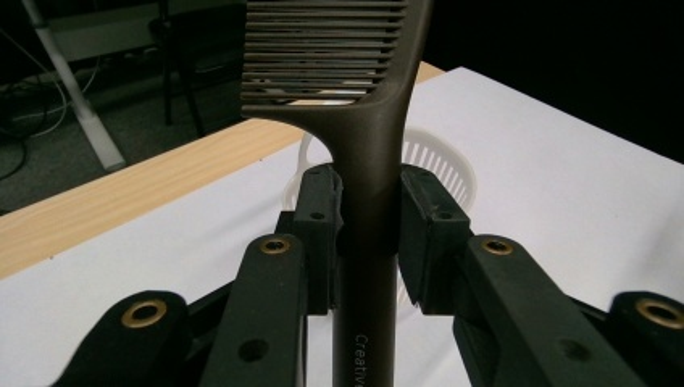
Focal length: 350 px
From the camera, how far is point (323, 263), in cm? Roughly 7.9 cm from the viewpoint.
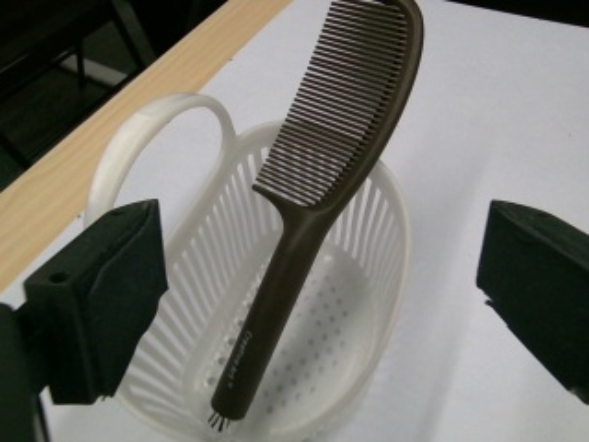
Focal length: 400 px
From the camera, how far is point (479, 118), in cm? Roughly 32.8 cm from the viewpoint.
